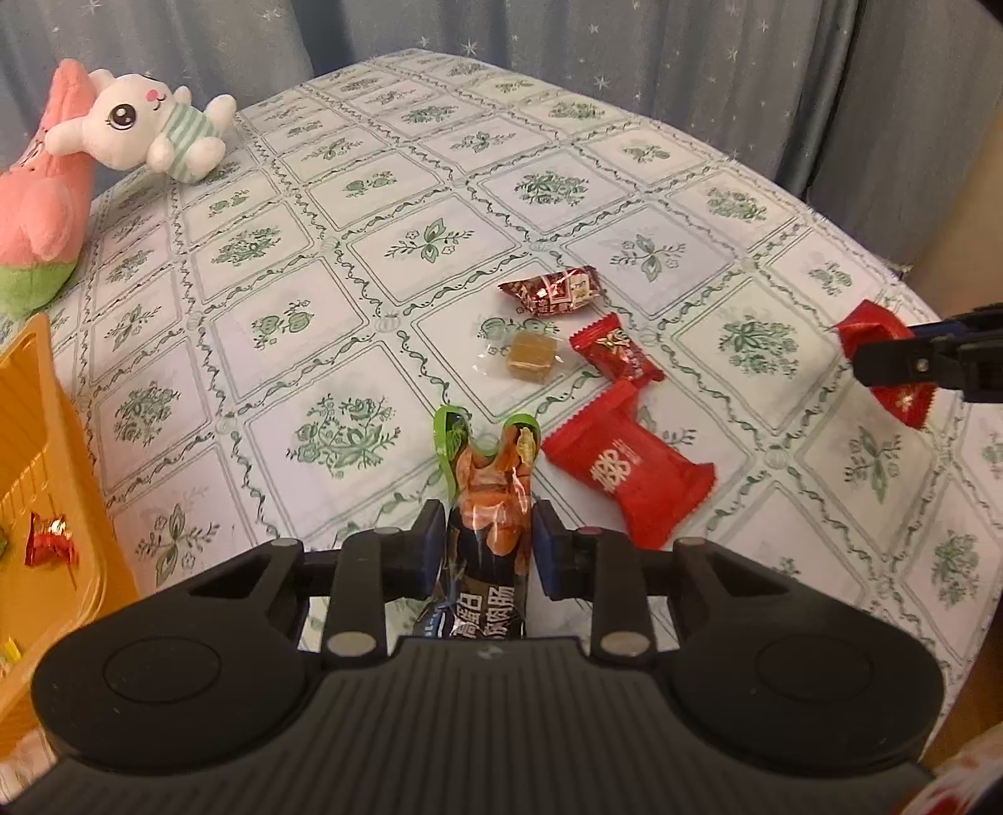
Viewed in portrait after an anticlockwise quarter-turn, does the white bunny plush lie toward the top or bottom?

bottom

Considering only the black-and-green sausage pack and the white bunny plush, is the white bunny plush in the background or the foreground?

the background

Does a push to the right in the image carry the dark red candy at (552, 289) toward or away from the white bunny plush?

away from

